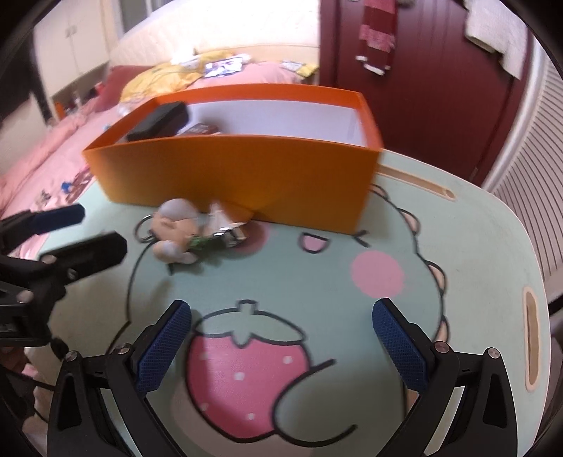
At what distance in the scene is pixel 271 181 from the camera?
0.405ft

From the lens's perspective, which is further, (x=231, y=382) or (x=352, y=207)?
(x=352, y=207)

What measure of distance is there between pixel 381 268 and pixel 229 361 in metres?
0.11

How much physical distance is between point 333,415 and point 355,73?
90.4 centimetres

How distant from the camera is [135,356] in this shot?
5.8 centimetres

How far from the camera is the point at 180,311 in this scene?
9.4cm

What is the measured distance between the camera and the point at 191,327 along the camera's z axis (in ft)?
0.35

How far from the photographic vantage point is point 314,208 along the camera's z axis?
135mm

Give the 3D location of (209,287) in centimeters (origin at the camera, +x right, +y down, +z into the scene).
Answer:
(-4.3, 3.0, 12.3)

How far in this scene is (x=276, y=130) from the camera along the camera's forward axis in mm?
218

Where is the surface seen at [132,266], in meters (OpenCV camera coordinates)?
(-0.109, 0.021, 0.130)

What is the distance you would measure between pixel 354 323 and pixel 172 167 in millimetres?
146

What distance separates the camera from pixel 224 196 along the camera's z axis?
13.9 centimetres

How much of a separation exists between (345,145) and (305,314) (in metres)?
0.09

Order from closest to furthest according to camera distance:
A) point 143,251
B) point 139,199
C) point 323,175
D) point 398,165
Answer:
point 323,175, point 143,251, point 139,199, point 398,165

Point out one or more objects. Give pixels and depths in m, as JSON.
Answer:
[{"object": "shiny clip", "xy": [229, 236], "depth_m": 0.125}]

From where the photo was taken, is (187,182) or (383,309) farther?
(187,182)

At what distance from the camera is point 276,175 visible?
119 millimetres
